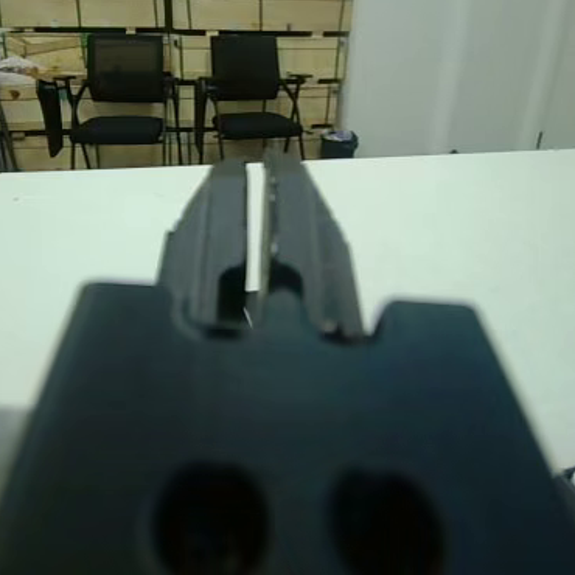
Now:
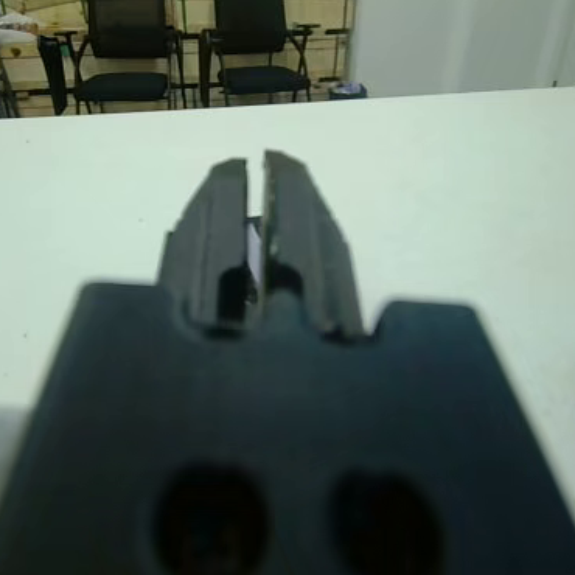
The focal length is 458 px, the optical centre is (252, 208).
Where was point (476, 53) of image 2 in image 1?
[463, 104]
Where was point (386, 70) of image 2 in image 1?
[377, 119]
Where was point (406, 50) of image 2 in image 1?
[396, 100]
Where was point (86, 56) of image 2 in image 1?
[83, 100]
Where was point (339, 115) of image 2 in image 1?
[324, 177]
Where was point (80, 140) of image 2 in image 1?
[67, 199]
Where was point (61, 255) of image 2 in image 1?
[37, 328]
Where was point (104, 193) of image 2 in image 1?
[87, 258]
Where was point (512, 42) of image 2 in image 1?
[497, 95]
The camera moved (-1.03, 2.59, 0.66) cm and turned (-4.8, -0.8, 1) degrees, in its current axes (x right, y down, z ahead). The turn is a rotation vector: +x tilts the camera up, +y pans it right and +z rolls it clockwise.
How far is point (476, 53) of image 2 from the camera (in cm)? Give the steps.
Same point in image 1: (463, 104)
Lens distortion: small
Corrected for the turn = (463, 104) rotated by (4.8, 0.8, -1) degrees = (474, 58)
Disparity in y = 58 − 53 = 5 px, too small to triangulate
Depth by eye ≈ 253.5 cm
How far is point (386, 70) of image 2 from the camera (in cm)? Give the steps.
Same point in image 1: (377, 119)
Lens distortion: small
Corrected for the turn = (377, 119) rotated by (4.8, 0.8, -1) degrees = (385, 76)
Disparity in y = 76 − 70 = 6 px, too small to triangulate
Depth by eye ≈ 264.0 cm
